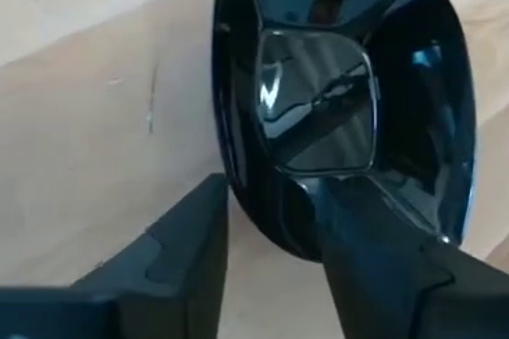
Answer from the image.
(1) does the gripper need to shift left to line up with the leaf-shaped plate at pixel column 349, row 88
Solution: no
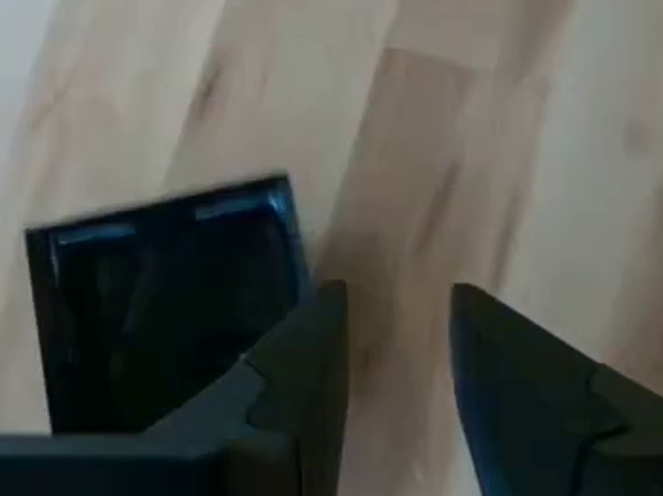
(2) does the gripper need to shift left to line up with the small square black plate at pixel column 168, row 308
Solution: yes
